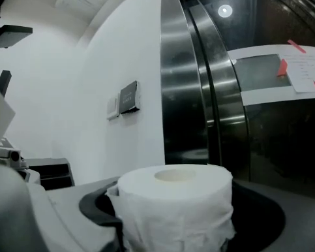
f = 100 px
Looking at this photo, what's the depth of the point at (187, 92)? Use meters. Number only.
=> 0.147
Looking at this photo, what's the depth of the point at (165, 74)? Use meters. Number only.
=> 0.178
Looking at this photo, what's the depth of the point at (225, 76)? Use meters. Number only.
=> 0.287
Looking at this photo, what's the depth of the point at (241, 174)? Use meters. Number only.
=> 0.228
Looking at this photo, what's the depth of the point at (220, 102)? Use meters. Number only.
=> 0.293
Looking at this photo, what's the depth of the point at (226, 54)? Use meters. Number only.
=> 0.287
